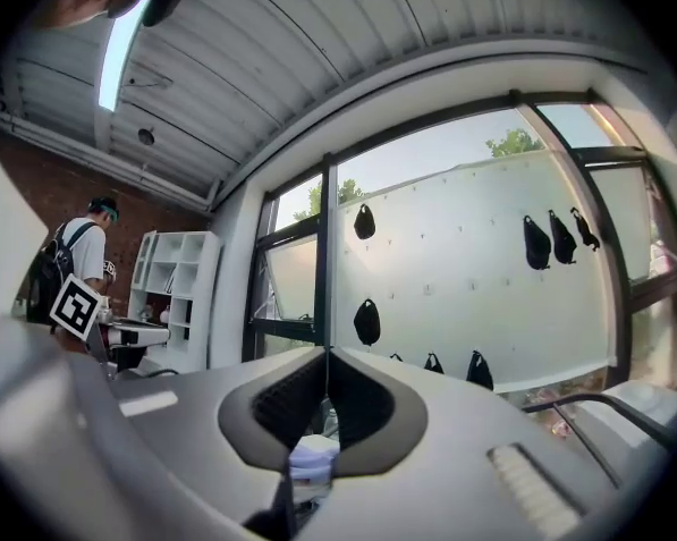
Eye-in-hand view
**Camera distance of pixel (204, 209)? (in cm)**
About 187.6 centimeters.

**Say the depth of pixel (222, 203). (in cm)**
About 203.4 centimeters.

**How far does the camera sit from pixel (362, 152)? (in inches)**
About 49.0 inches.

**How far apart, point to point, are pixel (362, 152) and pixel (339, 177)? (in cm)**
About 28.7 centimeters.

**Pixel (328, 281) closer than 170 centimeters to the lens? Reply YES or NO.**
YES.

